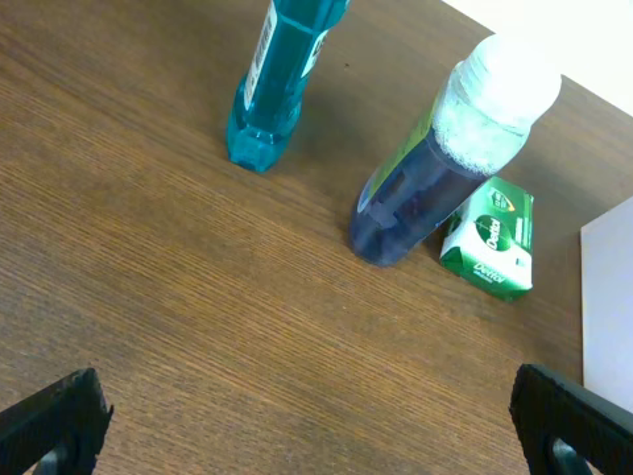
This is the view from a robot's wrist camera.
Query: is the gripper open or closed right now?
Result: It's open, with its two black fingers far apart.
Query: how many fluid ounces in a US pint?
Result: There are 16 US fluid ounces in a US pint.
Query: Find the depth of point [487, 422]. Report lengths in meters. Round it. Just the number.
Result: 0.23
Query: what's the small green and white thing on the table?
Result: It's a small printed packet or box.
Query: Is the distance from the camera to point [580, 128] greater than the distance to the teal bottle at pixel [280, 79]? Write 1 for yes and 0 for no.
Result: 1
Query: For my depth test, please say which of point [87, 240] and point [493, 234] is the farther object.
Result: point [493, 234]
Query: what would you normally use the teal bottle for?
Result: It's normally used for holding and pouring a liquid.
